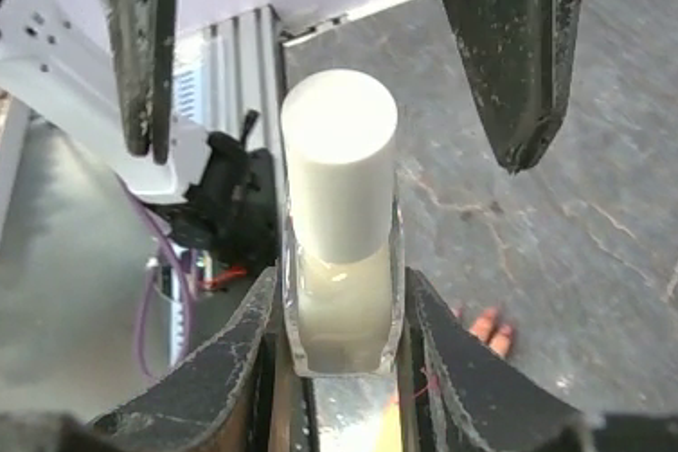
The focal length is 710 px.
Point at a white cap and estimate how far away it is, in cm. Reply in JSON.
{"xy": [339, 114], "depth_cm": 9.4}
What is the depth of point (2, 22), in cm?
40.9
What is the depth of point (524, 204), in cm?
61.5
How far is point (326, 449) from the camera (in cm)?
57.0
